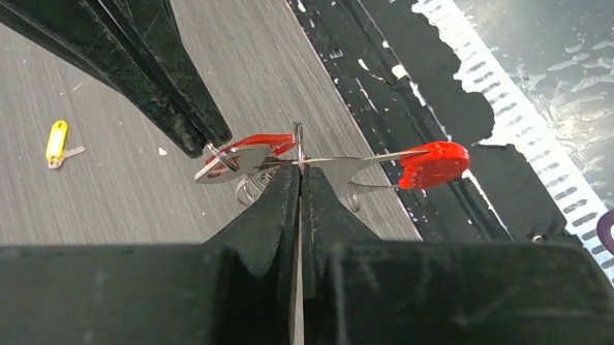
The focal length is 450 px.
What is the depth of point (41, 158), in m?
0.522
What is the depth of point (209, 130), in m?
0.119
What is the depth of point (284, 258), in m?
0.079
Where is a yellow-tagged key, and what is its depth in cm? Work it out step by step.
Position in the image: (60, 127)
Edge pixels: (52, 168), (60, 120)
Apparent size = sqrt((60 - 52)^2 + (168 - 120)^2) = 49 px
Physical size: about 5.6 cm
Distance = focal length * physical size / apparent size = 450 * 5.6 / 49 = 51.4 cm
